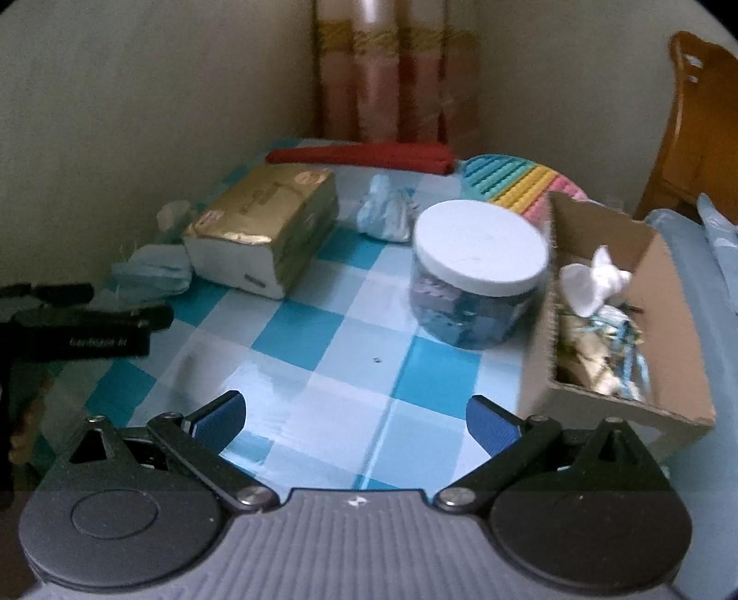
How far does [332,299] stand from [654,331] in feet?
0.965

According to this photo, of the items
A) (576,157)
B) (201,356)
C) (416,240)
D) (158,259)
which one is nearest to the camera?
(416,240)

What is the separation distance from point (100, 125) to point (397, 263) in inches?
13.32

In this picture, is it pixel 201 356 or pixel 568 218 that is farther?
pixel 568 218

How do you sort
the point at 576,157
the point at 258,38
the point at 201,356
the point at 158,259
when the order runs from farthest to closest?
the point at 576,157 > the point at 258,38 > the point at 158,259 > the point at 201,356

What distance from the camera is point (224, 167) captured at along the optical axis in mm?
444

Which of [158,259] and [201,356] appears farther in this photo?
[158,259]

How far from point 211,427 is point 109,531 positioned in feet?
0.223

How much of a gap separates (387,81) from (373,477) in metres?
0.565

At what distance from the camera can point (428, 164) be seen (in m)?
0.428

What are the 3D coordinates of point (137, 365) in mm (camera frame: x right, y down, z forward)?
(-180, 40, 236)

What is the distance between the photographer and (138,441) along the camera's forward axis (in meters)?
0.077

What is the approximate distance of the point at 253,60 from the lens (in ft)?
1.307

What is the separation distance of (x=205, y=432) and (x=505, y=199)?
0.402m

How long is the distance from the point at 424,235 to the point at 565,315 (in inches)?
5.07

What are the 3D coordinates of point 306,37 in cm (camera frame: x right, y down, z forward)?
(-9.9, -52.3, 48.1)

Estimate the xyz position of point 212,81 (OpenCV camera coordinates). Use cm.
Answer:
(-19.6, -31.4, 34.9)

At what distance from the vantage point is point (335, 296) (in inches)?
11.17

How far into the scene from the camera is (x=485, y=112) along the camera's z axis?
0.915 meters

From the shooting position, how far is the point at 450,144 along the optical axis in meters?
0.745

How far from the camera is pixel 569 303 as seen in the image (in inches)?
8.75

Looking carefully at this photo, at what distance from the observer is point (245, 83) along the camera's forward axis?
406 mm
